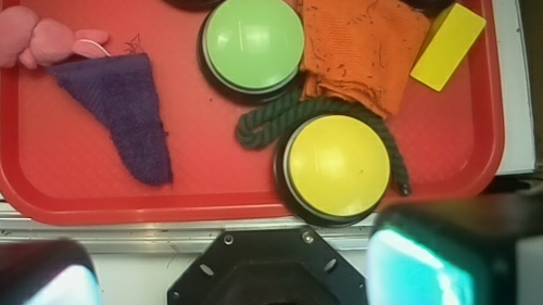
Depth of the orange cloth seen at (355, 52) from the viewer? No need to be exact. 27cm or so.
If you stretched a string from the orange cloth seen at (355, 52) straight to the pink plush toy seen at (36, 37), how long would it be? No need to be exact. The distance is about 24cm.
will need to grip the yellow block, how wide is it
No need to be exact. I'd put it at 4cm.
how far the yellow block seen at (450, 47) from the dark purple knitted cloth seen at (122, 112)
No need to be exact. Somewhere around 27cm.
